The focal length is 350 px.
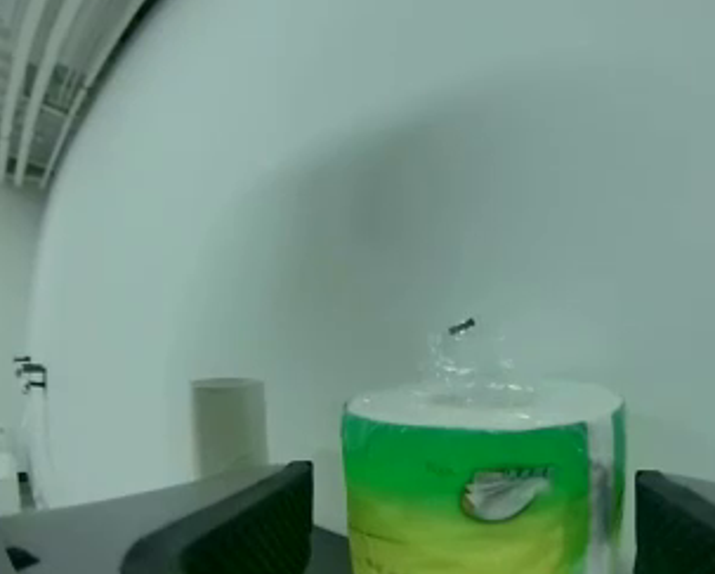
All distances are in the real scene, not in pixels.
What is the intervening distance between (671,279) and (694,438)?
0.06 metres

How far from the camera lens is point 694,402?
3.51 inches

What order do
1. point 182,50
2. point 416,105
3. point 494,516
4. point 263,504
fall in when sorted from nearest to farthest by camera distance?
point 494,516 < point 263,504 < point 416,105 < point 182,50

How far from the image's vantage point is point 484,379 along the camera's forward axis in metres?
0.15

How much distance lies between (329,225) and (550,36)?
0.17 m

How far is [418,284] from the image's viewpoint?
17.8cm

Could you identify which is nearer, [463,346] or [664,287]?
[664,287]

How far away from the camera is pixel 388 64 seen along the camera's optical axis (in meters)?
0.21

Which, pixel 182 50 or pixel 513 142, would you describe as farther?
pixel 182 50

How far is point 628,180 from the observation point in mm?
113

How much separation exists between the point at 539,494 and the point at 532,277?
9.8 centimetres

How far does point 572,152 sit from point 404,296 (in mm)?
108

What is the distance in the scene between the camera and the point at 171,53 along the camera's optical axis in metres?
0.52

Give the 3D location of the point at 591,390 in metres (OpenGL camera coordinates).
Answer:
(0.089, -0.042, -0.116)

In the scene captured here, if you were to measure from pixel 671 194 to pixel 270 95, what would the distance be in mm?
305

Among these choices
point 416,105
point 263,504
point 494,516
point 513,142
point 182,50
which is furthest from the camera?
point 182,50

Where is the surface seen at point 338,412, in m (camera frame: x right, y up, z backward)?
(-0.013, -0.072, -0.205)

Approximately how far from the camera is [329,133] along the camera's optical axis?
0.24 meters

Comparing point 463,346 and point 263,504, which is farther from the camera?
point 463,346

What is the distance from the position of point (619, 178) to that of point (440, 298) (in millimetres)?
99

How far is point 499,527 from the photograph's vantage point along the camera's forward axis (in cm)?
6.5

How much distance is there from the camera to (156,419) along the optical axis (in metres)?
0.37

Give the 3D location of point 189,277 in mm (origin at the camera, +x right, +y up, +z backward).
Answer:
(-157, 9, -339)
